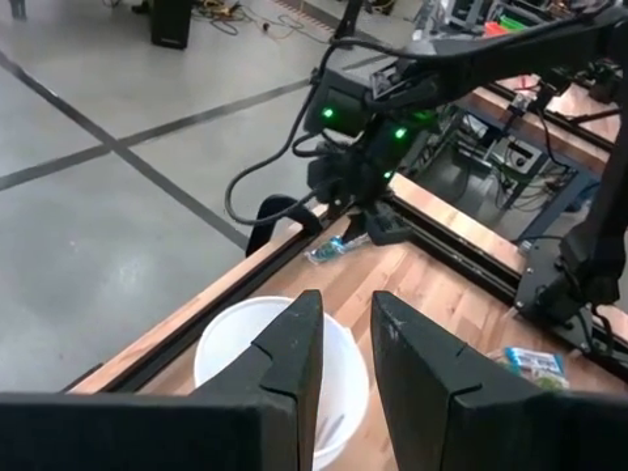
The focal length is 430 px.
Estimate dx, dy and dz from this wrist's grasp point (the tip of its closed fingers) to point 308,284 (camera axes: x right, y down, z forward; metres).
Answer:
(-0.018, 0.048, 0.477)

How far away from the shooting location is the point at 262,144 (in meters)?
2.575

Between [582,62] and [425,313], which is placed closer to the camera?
[582,62]

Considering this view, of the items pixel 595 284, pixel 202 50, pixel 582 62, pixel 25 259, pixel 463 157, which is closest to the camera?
pixel 582 62

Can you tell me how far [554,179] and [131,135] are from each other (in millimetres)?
2657

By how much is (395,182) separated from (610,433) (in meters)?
0.853

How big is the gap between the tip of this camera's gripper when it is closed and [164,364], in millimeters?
375

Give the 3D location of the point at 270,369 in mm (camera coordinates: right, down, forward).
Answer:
(-7, 21, 65)

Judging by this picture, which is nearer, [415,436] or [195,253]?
[415,436]

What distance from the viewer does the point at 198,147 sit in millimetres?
2344

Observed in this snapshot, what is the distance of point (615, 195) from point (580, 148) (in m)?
1.138

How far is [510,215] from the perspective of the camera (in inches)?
107.94

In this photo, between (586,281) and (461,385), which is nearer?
(461,385)

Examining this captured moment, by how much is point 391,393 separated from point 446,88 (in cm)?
43.0

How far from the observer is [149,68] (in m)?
2.844

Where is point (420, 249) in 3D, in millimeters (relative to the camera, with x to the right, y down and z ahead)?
(182, 24, 726)

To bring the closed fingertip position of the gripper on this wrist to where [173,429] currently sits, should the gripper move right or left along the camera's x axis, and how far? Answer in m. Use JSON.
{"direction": "left", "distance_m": 0.021}

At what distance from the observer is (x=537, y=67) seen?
1.450ft

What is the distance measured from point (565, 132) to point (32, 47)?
2.973 m

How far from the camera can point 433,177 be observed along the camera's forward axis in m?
2.768

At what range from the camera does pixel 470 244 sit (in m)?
0.758

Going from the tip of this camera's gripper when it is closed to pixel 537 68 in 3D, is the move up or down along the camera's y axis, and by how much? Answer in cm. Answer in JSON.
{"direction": "up", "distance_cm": 19.5}

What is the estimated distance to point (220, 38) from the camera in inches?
141.32

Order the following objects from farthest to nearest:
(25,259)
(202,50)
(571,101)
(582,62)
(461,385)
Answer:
(202,50)
(571,101)
(25,259)
(582,62)
(461,385)

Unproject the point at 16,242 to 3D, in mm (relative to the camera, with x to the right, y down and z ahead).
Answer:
(-1097, 27, 1539)

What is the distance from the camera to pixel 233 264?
1.774m

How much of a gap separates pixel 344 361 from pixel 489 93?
59.68 inches
